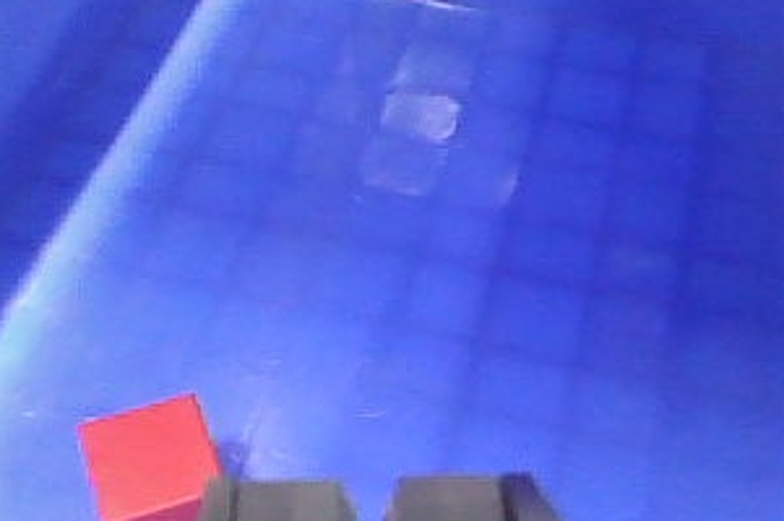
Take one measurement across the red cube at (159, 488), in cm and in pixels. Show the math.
Physical size ≈ 3.3 cm
Edge pixels: (99, 504), (220, 473)
Size in the image = √((220 - 99)² + (504 - 473)²) = 125 px
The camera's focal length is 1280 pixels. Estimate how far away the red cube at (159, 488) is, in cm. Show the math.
Depth = focal length · physical size / size in the image = 1280 · 3.3 / 125 = 33.8 cm
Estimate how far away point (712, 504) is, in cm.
39.9
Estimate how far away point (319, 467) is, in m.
0.406
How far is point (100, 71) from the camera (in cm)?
54.0
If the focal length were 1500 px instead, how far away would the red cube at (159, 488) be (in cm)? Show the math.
Depth = focal length · physical size / size in the image = 1500 · 3.3 / 125 = 39.6 cm
